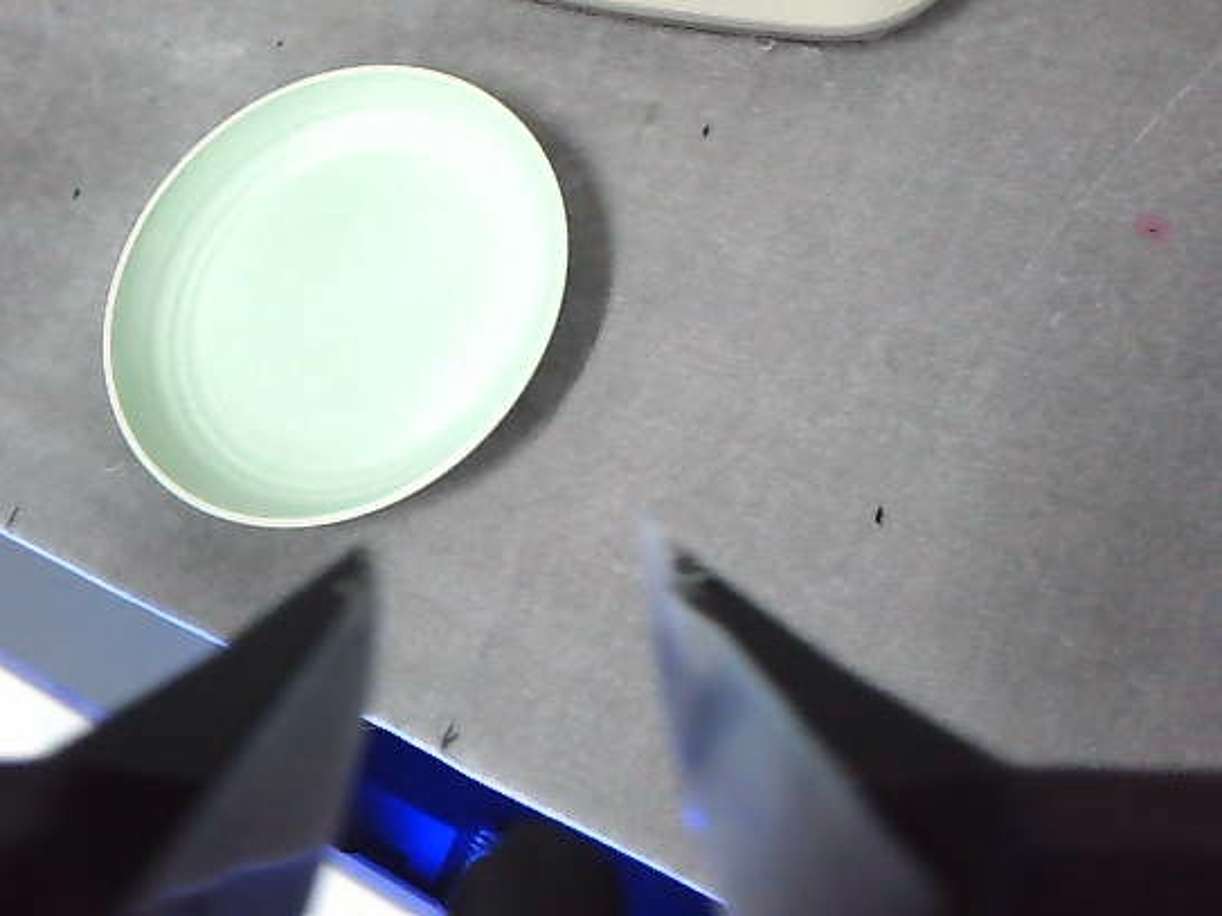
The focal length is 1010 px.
<question>In this image, is the plate at (334, 302) narrower than 300 millimetres? True or false?</question>
<answer>true</answer>
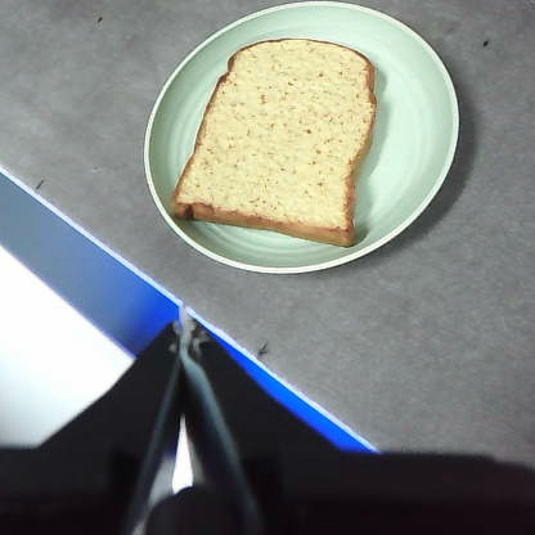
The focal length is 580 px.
<question>In this image, is the bread at (284, 135) narrower than 50 millimetres? True or false?</question>
<answer>false</answer>
